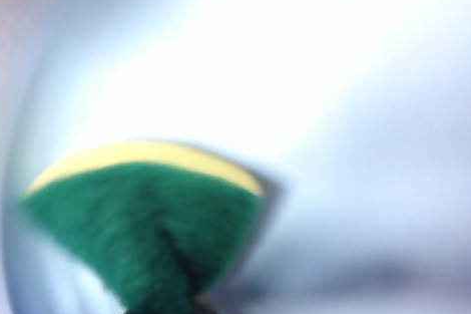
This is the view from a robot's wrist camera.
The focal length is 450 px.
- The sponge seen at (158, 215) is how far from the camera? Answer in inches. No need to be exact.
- 6 inches.
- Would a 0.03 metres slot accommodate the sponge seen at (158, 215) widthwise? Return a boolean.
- False
